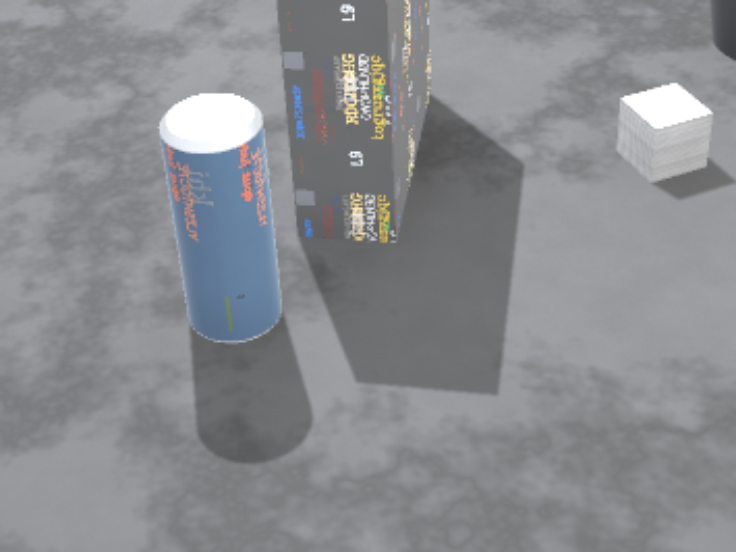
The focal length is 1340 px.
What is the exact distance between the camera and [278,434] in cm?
68.6

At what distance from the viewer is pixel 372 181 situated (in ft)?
2.55

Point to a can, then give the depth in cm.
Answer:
(222,216), 68.1 cm

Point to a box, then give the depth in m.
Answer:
(355, 13), 0.708 m

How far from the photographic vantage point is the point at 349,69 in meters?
0.73

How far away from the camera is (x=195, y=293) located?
2.364ft

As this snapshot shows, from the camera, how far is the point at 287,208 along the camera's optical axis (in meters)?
0.84

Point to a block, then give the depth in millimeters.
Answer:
(664, 131), 819 millimeters

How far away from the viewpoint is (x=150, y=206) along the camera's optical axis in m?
0.84

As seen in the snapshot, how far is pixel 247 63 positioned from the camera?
0.98 metres

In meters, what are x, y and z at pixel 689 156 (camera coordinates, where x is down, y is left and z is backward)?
(-0.074, -0.197, -0.840)

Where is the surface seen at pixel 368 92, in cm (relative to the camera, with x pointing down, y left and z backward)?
(-10.1, 0.0, -73.9)

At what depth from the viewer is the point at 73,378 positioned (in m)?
0.72
